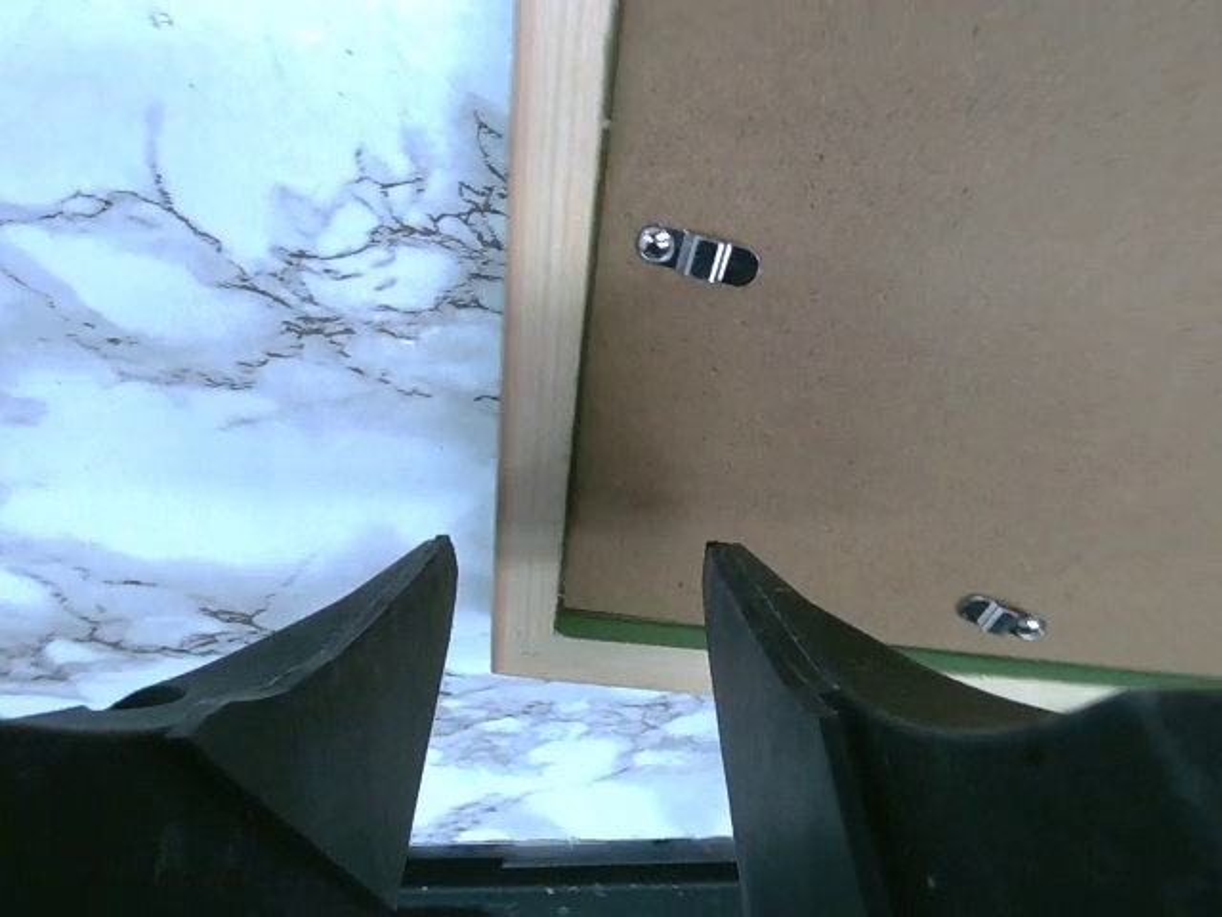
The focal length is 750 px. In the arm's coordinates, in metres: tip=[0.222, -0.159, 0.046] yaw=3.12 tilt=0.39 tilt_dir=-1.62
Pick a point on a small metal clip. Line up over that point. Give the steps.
Small metal clip: at (707, 258)
Spot straight below the gripper: (586, 503)
Offset right in the picture ≈ 0.025 m
Offset up in the picture ≈ 0.055 m
Picture right, in the arm's axes = (cos(yaw), sin(yaw)) = (cos(3.12), sin(3.12)) = (-1.000, 0.022)
Picture up, in the arm's axes = (-sin(yaw), cos(yaw)) = (-0.022, -1.000)
Move = offset right × picture right + offset up × picture up = 0.025 × (-1.000, 0.022) + 0.055 × (-0.022, -1.000) = (-0.026, -0.054) m
Target = tip + move = (0.222, -0.159) + (-0.026, -0.054) = (0.196, -0.213) m
Length of the move = √((-0.026)² + (-0.054)²) = 0.060 m
Lined up to begin with (within 0.02 m)? 0.060 ≥ 0.02, so no
